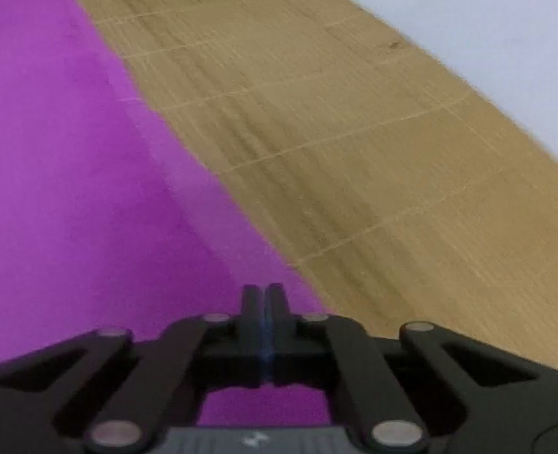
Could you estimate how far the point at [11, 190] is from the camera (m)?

The point at [11, 190] sits about 0.181m away.

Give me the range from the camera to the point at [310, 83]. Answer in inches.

I'd estimate 11.1in.

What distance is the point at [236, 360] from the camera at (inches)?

It's 3.8in away.

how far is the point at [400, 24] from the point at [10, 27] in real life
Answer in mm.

Roughly 309mm.

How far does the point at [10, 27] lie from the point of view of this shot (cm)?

I'd say 27.2cm.

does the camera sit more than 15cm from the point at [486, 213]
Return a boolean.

True

